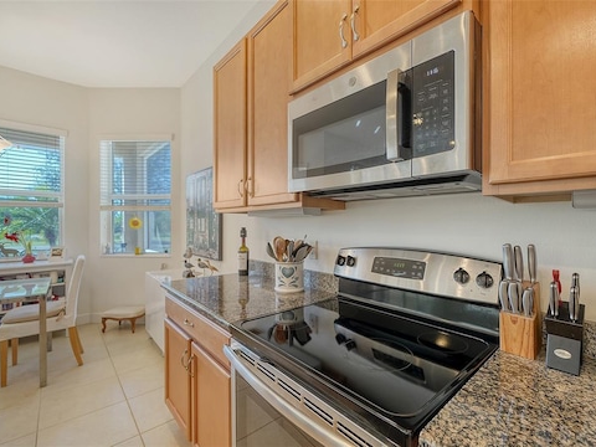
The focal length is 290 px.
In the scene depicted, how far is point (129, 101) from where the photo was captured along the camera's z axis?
13.2 ft

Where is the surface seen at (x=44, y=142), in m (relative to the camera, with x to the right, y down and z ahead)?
(-2.90, -0.95, 3.82)

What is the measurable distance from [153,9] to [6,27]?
4.65ft

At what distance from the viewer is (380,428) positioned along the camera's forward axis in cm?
56

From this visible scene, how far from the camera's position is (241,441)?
111cm

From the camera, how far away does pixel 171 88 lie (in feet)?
12.9

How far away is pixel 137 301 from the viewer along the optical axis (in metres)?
4.01

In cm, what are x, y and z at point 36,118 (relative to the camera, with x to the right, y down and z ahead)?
(-293, -120, 376)

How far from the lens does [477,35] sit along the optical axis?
723 millimetres

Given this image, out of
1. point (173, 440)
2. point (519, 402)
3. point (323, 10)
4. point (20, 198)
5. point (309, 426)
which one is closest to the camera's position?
point (519, 402)

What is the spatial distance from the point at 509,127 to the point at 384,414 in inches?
27.9

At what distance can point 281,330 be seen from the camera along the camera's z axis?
1.07 m

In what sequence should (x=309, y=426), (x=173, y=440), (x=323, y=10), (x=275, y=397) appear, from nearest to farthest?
(x=309, y=426) < (x=275, y=397) < (x=323, y=10) < (x=173, y=440)

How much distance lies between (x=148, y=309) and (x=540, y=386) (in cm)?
343

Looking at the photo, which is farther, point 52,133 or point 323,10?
point 52,133

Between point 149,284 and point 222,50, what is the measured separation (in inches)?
95.1

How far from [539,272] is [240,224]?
2072 mm

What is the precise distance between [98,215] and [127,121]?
124 centimetres

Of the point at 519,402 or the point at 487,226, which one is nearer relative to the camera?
the point at 519,402

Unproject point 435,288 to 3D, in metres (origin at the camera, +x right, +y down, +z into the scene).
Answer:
(0.51, 0.24, 1.02)

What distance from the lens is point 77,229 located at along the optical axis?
3951mm

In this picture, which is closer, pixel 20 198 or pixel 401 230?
pixel 401 230

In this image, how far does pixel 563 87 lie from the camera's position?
0.58 m
